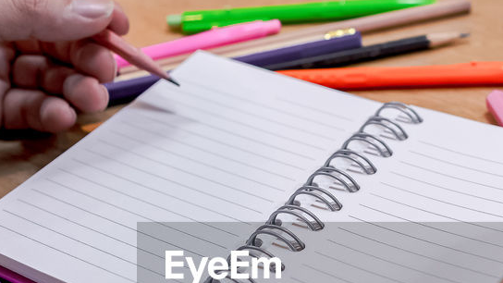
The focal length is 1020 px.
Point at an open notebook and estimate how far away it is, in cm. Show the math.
Position in the image: (351, 261)
Edge pixels: (1, 199), (498, 275)
Span in the image = √((498 − 1)² + (275 − 199)²) = 503 px
True span ≈ 16.8 cm
Distance from the camera = focal length × true span / span in the image = 1020 × 16.8 / 503 = 34.1 cm
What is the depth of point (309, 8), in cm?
48.8
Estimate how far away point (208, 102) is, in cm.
41.2
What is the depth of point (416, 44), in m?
0.460
